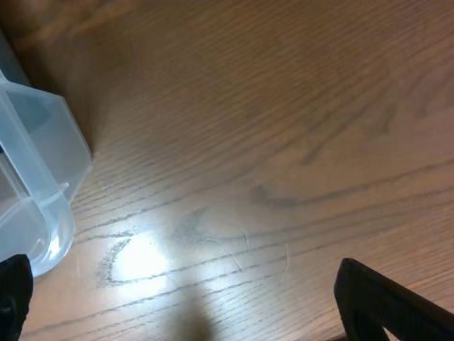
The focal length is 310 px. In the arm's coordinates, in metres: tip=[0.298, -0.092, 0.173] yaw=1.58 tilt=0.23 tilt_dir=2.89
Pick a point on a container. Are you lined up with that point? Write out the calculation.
Container: pixel (14, 232)
Going straight down, the gripper lands at: (171, 166)
Error right in the picture ~ -0.147 m
Error up in the picture ~ -0.063 m
Picture right, in the arm's axes = (cos(yaw), sin(yaw)) = (cos(1.58), sin(1.58)) = (-0.009, 1.000)
Picture up, in the arm's axes = (-sin(yaw), cos(yaw)) = (-1.000, -0.009)
Move = error right * picture right + error up * picture up = -0.147 * (-0.009, 1.000) + (-0.063) * (-1.000, -0.009) = (0.064, -0.146) m
Goal = tip + move = (0.298, -0.092) + (0.064, -0.146) = (0.362, -0.238) m
Length of the move = sqrt(0.064**2 + (-0.146)**2) = 0.159 m
Lined up (within 0.02 m)? 0.159 >= 0.02, so no
